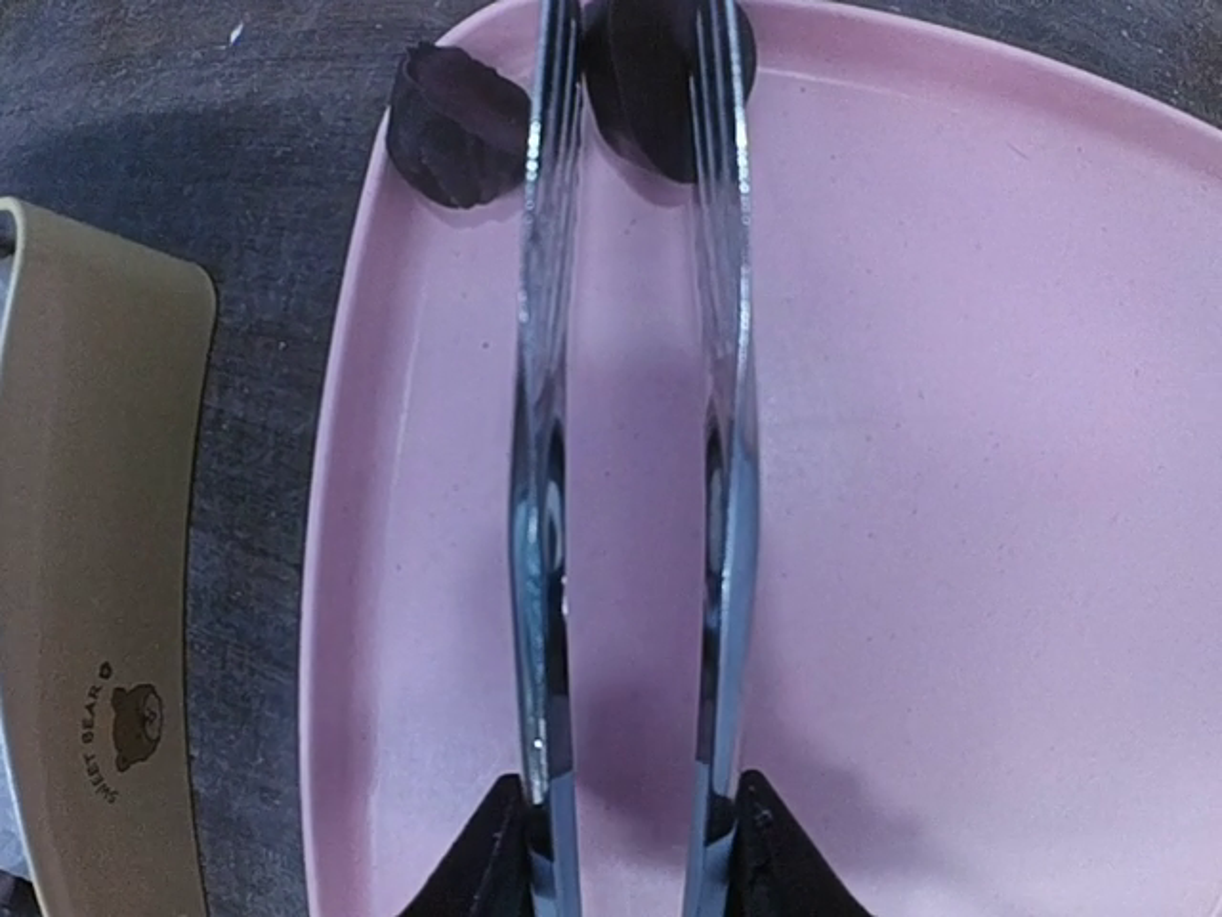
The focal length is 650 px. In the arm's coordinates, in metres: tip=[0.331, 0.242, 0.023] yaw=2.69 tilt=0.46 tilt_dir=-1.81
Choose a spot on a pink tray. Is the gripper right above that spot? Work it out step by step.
Pink tray: pixel (986, 711)
Where the gripper would land: (636, 774)
Offset right in the picture ≈ 0.062 m
Offset up in the picture ≈ 0.008 m
Picture right, in the arm's axes = (cos(yaw), sin(yaw)) = (cos(2.69), sin(2.69)) = (-0.900, 0.436)
Picture up, in the arm's axes = (-sin(yaw), cos(yaw)) = (-0.436, -0.900)
Move = offset right × picture right + offset up × picture up = 0.062 × (-0.900, 0.436) + 0.008 × (-0.436, -0.900) = (-0.059, 0.020) m
Goal = tip + move = (0.331, 0.242) + (-0.059, 0.020) = (0.272, 0.262) m
Distance to move = √((-0.059)² + 0.020²) = 0.062 m
Lined up (within 0.02 m)? 0.062 ≥ 0.02, so no
